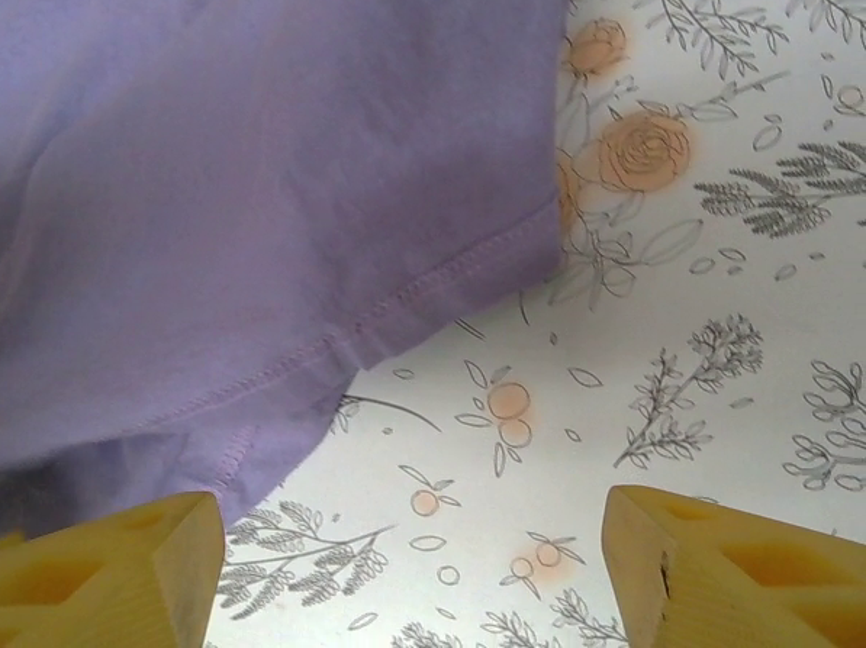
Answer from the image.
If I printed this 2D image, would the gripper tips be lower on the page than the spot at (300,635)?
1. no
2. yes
1.
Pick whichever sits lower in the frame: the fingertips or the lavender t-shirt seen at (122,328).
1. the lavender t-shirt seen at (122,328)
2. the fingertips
2.
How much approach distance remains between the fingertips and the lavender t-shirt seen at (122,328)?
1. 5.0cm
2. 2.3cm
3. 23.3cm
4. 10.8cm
4.
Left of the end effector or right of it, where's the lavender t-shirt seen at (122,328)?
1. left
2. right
1.
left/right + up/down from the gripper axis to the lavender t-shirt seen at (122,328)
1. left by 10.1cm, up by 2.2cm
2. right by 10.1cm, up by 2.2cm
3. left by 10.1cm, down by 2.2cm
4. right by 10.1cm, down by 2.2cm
3.
